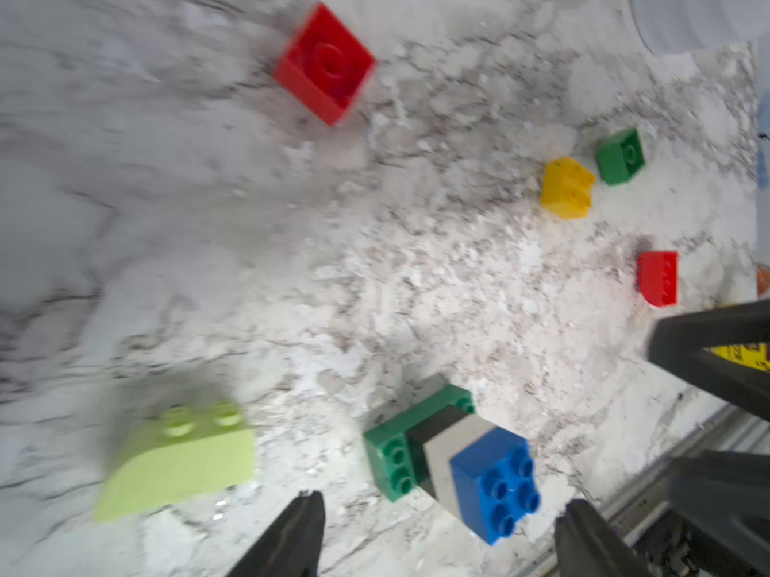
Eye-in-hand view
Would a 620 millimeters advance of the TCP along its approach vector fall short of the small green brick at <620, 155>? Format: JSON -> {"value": false}
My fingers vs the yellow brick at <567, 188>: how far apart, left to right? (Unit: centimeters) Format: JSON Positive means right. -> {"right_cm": 9.1}
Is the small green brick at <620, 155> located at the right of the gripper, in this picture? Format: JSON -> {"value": true}
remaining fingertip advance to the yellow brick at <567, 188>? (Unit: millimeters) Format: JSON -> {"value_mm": 208}
